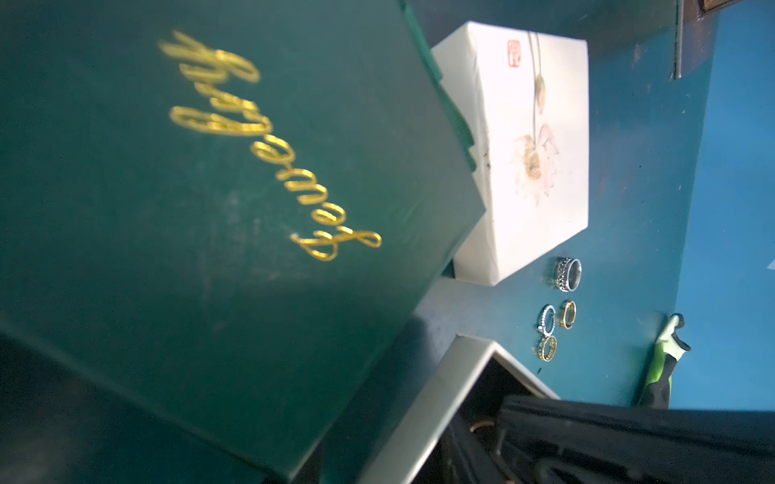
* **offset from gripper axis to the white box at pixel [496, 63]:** right: 1 inch; up: 4 inches
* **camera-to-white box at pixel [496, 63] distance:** 4 inches
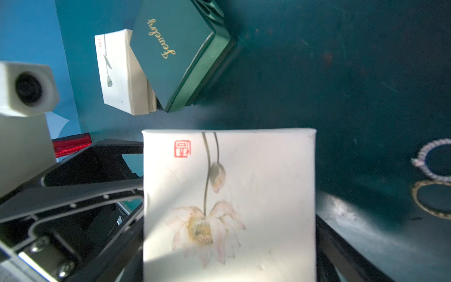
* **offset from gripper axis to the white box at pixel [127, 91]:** left: 5 inches; up: 2 inches
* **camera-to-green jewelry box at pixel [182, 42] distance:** 5 inches
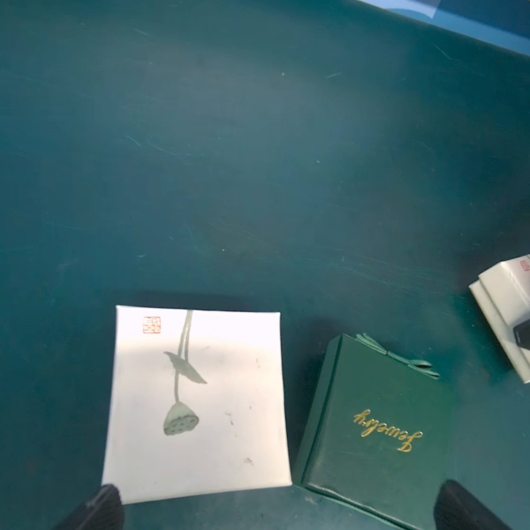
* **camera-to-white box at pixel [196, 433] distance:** 6 inches
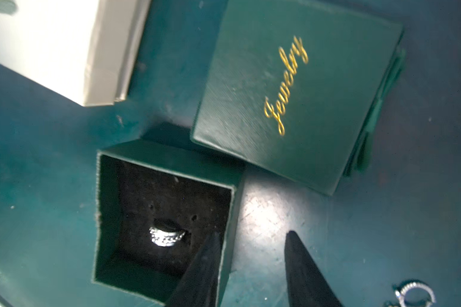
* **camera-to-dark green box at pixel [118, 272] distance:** 5 inches
